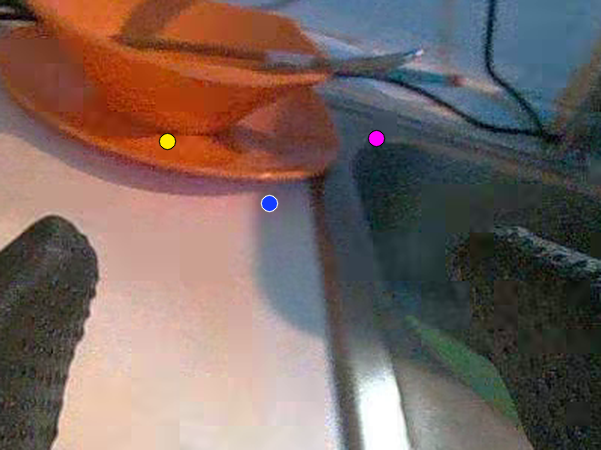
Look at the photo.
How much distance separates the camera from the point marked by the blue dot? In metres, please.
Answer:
Measured from the camera, the point marked by the blue dot is 0.335m away.
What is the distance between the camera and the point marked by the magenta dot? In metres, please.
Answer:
The point marked by the magenta dot appears at a camera distance of 0.491m.
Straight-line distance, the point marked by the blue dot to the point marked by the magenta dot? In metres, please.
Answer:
The real-world distance between the point marked by the blue dot and the point marked by the magenta dot is approximately 0.183m.
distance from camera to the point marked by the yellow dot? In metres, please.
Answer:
From the viewpoint of this photo, the point marked by the yellow dot is 0.350m away.
